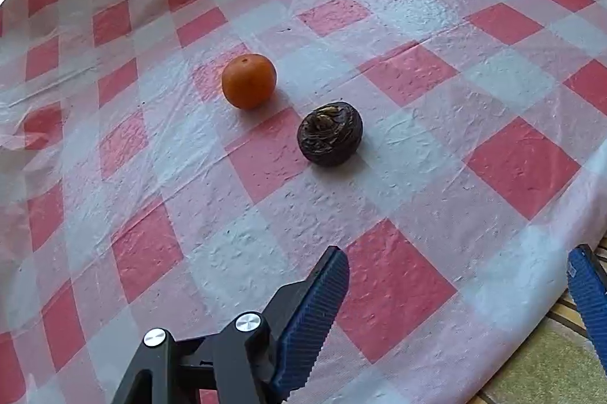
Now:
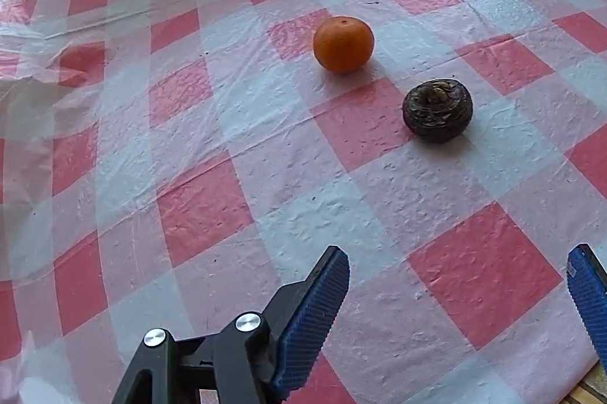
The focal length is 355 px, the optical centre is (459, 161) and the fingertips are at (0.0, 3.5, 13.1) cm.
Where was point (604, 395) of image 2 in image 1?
out of view
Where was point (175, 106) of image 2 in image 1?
[120, 158]
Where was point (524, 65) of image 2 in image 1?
[426, 71]
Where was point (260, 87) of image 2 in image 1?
[185, 131]
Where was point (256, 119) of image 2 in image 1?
[182, 163]
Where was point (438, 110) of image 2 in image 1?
[325, 137]
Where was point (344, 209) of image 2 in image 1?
[252, 239]
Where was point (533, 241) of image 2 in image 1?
[424, 254]
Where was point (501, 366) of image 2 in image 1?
[395, 378]
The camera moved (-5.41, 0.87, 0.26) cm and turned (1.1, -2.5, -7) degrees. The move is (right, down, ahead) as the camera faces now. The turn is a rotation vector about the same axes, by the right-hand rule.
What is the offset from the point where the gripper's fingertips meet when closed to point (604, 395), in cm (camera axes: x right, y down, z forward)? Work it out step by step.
In image 1: out of view, so can't triangulate
Depth: about 12.5 cm
Right of the camera: about 6.6 cm
Down from the camera: about 10.6 cm
From the fingertips = (right, down, depth) - fingertips = (6.6, 10.6, 12.5) - (0.0, 3.5, 13.1) = (6.6, 7.1, -0.6) cm
Is that point where the fingertips would close? no
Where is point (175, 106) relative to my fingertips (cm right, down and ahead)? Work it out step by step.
In image 1: (120, 158)
Lens distortion: too large to triangulate
Depth: about 19.2 cm
Right of the camera: about -20.3 cm
Down from the camera: about -3.9 cm
From the fingertips = (right, down, depth) - fingertips = (-20.3, -3.9, 19.2) - (0.0, 3.5, 13.1) = (-20.3, -7.4, 6.1) cm
Is that point where the fingertips would close? no
